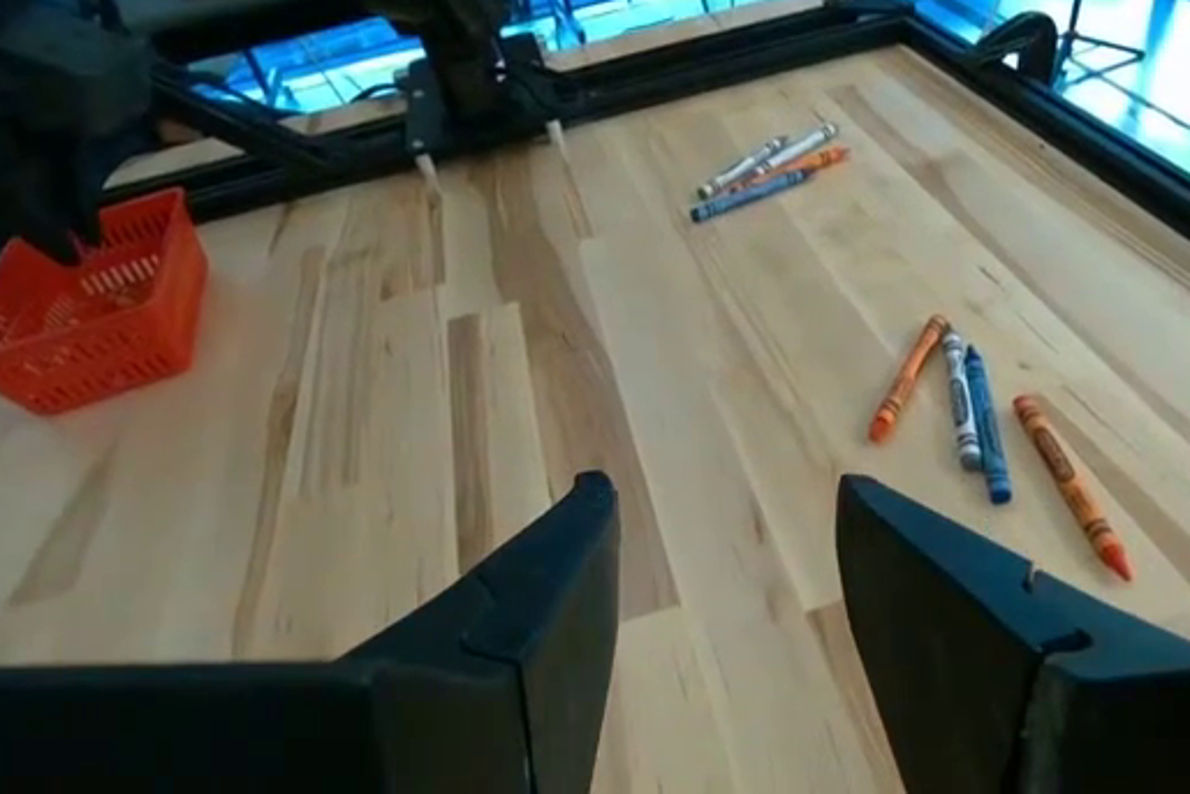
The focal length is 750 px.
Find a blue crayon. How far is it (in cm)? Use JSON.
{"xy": [996, 478], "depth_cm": 30.6}
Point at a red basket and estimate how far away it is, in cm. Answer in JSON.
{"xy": [77, 332], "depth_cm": 41.7}
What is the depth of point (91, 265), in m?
0.522
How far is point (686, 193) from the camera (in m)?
0.518
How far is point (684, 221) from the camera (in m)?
0.494
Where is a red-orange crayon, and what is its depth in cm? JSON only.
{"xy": [1096, 526], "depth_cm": 28.6}
